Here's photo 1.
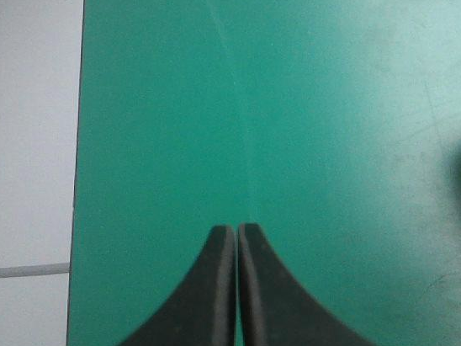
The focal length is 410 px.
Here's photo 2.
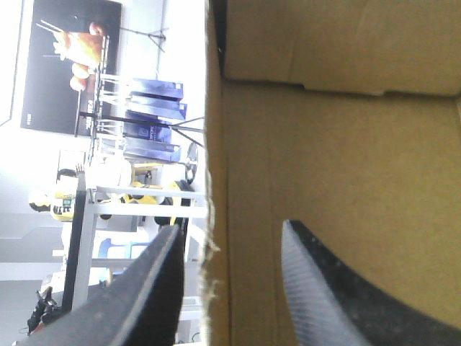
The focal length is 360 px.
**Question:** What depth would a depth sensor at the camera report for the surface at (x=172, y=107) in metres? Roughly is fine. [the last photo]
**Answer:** Close to 2.29 m.

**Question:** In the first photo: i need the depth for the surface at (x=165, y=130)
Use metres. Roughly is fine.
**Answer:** I'd say 0.40 m.

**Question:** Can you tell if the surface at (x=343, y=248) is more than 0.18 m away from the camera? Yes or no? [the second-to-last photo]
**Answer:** Yes

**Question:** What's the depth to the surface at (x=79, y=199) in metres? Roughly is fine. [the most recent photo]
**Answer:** Somewhere near 1.70 m.

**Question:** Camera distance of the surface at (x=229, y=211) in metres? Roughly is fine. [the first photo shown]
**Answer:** It's 0.36 m away.

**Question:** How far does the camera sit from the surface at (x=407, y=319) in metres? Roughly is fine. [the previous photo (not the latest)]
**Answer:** Approximately 0.30 m.

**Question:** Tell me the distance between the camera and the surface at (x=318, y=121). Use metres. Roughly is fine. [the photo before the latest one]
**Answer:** Maybe 0.35 m.

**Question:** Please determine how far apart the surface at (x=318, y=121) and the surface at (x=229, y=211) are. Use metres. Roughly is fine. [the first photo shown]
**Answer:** Approximately 0.11 m.

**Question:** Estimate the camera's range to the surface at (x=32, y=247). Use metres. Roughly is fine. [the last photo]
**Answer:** About 4.60 m.

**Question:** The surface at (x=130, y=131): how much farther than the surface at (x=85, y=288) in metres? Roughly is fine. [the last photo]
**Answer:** Approximately 0.64 m.

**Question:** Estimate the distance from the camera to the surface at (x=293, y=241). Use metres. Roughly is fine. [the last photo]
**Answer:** 0.10 m, roughly.

